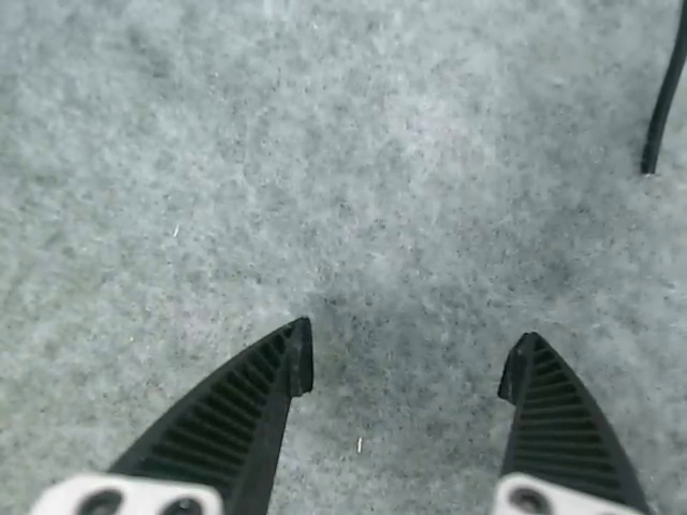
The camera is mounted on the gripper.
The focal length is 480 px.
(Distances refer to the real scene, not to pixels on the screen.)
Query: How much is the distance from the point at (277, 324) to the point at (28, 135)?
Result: Best guess: 8.0 cm.
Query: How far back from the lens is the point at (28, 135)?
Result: 12.3 cm or so.
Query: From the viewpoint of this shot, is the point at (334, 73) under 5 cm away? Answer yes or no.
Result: No
